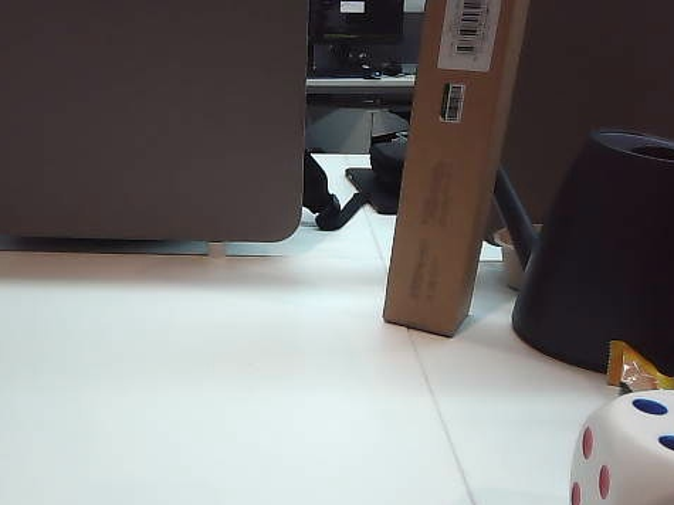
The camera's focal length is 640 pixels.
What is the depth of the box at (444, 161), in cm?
52.0
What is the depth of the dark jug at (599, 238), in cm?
51.7
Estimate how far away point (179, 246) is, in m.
0.85
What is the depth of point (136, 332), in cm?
59.6
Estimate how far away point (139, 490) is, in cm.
38.7
